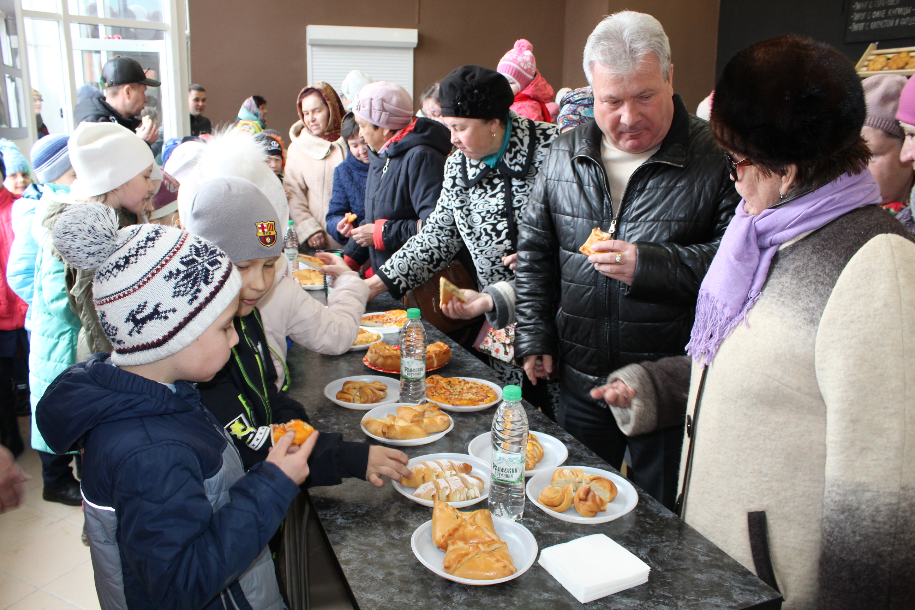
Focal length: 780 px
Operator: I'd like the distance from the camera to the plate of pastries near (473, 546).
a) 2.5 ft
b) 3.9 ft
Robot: b)
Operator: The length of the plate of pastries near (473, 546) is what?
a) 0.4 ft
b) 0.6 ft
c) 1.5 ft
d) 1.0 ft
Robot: b)
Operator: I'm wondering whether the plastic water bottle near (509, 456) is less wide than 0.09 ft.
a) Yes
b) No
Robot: b)
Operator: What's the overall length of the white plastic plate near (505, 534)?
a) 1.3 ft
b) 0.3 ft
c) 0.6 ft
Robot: c)
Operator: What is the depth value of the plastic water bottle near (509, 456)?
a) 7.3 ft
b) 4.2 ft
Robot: b)
